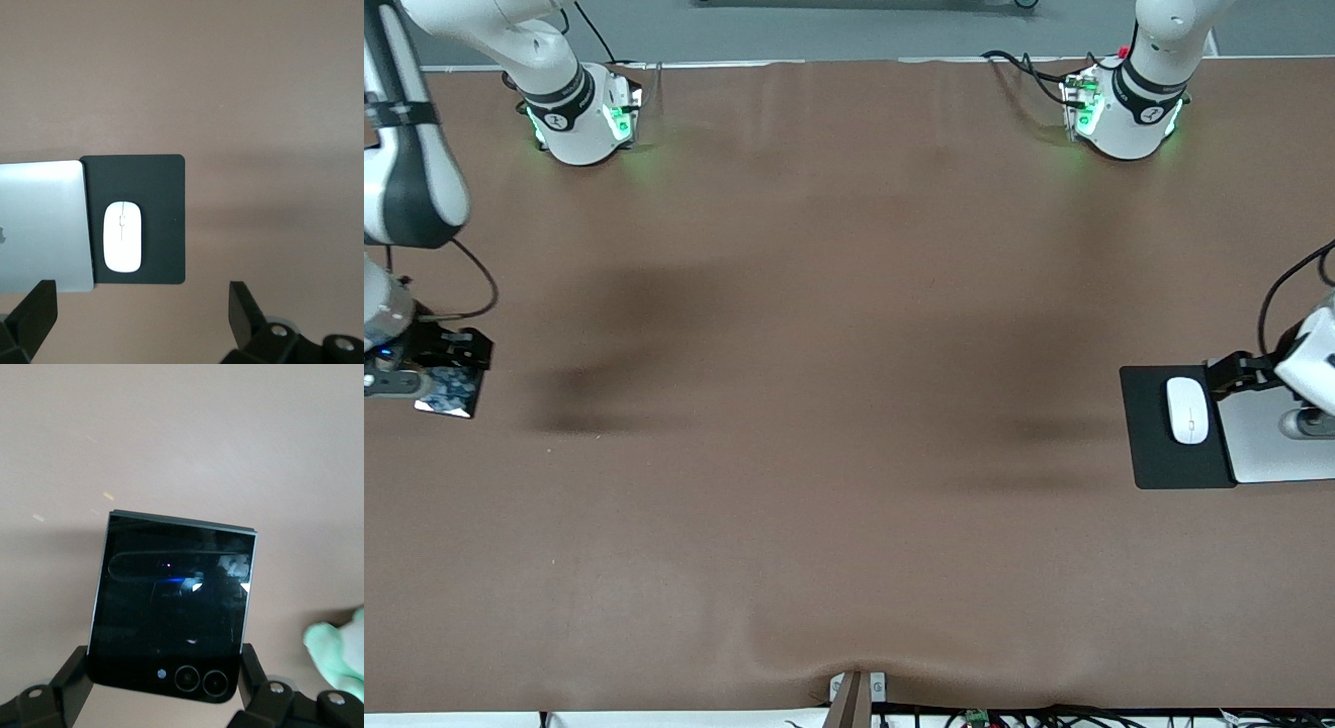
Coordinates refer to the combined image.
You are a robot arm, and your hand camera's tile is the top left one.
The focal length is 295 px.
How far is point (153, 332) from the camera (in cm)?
48.3
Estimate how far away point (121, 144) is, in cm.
44.4
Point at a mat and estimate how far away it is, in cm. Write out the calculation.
Position in the image: (162, 220)
Edge pixels: (133, 155), (133, 283)
Apparent size = 283 - 155 = 128 px
Physical size ≈ 20.4 cm
Depth = focal length × physical size / apparent size = 295 × 20.4 / 128 = 47.0 cm
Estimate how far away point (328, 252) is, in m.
0.452
